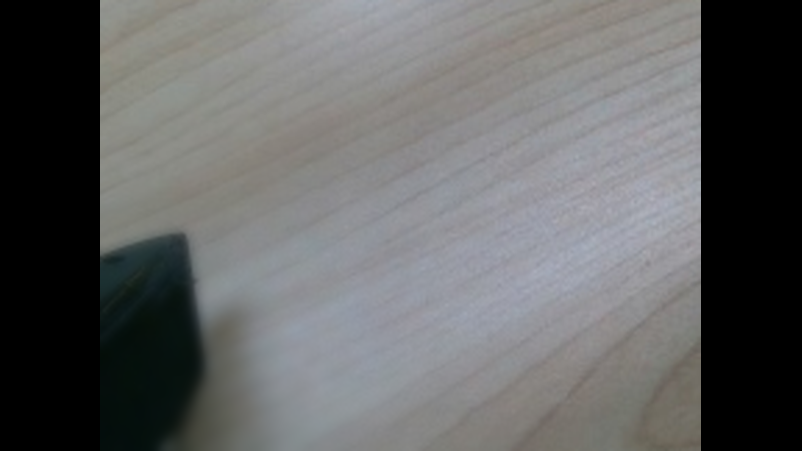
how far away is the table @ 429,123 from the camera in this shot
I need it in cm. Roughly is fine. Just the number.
11
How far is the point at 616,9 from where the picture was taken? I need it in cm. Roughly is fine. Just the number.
12
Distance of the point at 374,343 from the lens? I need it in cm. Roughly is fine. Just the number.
9
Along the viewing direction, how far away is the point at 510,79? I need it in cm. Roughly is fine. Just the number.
12
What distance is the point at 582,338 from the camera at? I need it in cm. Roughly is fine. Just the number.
9
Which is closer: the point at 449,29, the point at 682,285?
point at 682,285
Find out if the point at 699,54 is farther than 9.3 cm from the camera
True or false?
True.
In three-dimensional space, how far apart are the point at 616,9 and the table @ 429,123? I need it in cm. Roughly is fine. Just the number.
5
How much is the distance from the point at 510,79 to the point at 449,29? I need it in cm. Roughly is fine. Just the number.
2
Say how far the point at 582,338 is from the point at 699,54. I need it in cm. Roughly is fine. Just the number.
6
